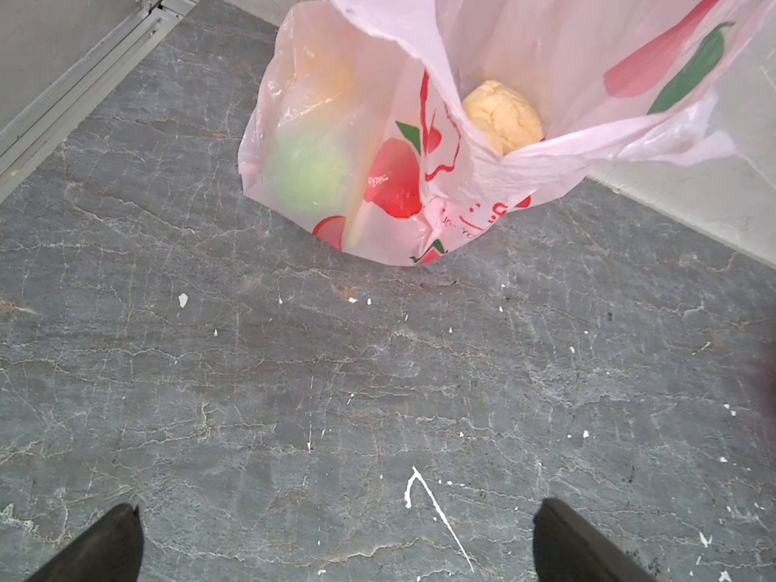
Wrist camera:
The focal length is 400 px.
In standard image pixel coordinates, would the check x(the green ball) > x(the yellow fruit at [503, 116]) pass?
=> no
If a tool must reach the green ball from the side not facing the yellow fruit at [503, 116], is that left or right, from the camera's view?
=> left
